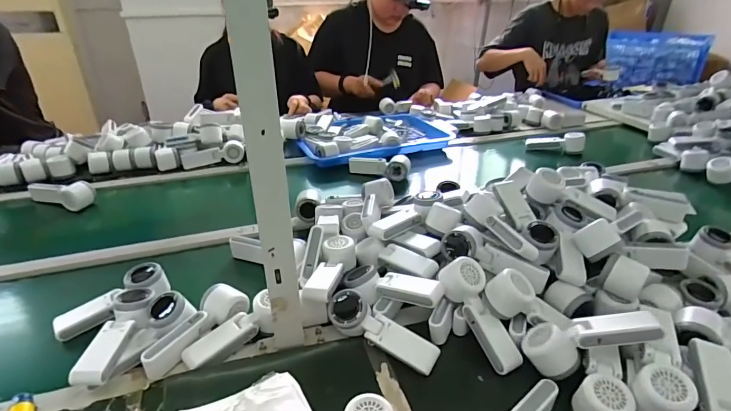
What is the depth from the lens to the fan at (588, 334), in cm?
55.0
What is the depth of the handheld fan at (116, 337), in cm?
60.9
